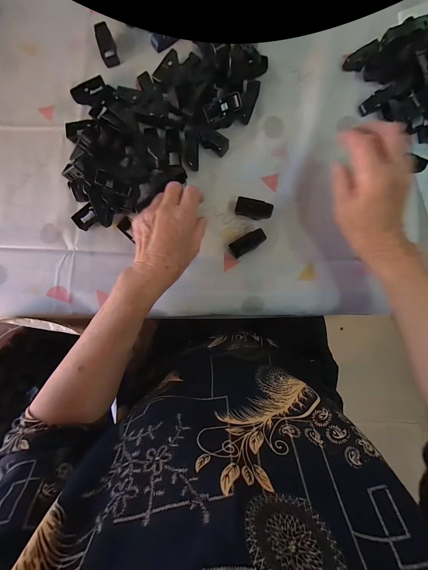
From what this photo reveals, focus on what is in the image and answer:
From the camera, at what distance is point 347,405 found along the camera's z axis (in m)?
0.686

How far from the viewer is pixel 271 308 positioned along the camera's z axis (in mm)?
360

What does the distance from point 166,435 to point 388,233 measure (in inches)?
11.91

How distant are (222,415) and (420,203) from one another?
1.243ft

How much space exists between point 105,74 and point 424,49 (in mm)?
435

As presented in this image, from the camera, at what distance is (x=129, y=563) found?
5.64 inches

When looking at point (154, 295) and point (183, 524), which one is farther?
point (154, 295)

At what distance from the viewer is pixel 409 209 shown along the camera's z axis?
0.337 meters

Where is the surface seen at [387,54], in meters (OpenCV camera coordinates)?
(0.231, -0.308, 0.321)

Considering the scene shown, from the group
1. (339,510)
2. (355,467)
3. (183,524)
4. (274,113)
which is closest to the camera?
(183,524)

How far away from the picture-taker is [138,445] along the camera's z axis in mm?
219

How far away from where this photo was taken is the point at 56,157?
1.174ft

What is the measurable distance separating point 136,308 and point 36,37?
44.3 centimetres

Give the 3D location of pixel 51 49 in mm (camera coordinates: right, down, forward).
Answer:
(-240, -350, 357)

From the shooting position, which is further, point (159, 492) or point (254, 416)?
point (254, 416)

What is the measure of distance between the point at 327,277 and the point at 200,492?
0.284 meters

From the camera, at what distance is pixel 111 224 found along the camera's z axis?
35.3 centimetres

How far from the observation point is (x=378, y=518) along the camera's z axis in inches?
6.94

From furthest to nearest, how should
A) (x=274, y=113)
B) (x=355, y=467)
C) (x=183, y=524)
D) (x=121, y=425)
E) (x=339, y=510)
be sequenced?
1. (x=274, y=113)
2. (x=121, y=425)
3. (x=355, y=467)
4. (x=339, y=510)
5. (x=183, y=524)

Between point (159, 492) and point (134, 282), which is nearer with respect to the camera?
point (159, 492)

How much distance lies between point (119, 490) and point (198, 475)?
0.202 feet

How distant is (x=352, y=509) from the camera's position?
18.6 centimetres

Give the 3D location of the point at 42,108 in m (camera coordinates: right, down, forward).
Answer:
(-0.261, -0.269, 0.366)
